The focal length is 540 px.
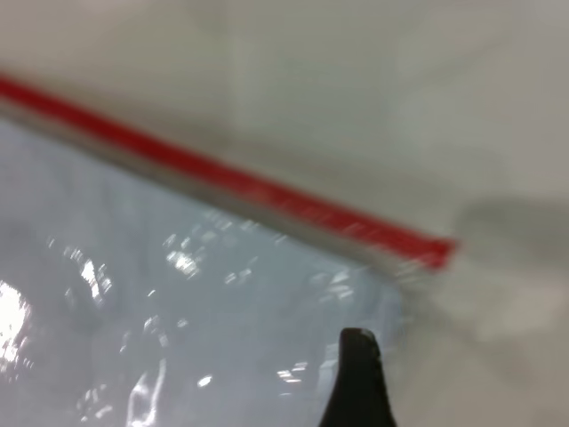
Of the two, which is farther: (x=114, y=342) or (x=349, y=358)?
(x=114, y=342)

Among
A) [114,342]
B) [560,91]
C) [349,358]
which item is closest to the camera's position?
[349,358]

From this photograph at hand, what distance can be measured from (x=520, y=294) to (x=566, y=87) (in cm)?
7.1

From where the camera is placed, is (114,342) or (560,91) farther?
(114,342)

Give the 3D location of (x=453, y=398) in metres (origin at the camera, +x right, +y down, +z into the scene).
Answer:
(0.062, 0.064, 0.194)

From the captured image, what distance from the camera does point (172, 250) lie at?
0.224 m

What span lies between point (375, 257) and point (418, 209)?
0.024m

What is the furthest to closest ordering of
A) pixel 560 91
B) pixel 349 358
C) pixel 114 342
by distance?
pixel 114 342 → pixel 560 91 → pixel 349 358

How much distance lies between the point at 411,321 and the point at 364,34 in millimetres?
107

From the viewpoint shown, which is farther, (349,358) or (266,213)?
(266,213)

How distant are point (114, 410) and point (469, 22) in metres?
0.206

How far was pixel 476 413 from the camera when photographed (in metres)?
0.192

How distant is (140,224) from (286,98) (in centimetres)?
8.1

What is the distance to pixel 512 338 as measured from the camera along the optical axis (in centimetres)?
18.8

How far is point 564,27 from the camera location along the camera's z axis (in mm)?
183

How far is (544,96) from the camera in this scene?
0.185 meters

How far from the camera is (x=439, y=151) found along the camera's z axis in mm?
194

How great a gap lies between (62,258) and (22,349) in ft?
0.148

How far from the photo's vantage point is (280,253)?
0.212 metres

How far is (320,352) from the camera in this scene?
207mm

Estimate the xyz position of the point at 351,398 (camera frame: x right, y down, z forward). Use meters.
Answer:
(0.013, 0.031, 0.095)

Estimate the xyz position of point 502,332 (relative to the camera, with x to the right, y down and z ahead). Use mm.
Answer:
(77, 40, 189)

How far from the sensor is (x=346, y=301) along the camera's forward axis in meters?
0.204
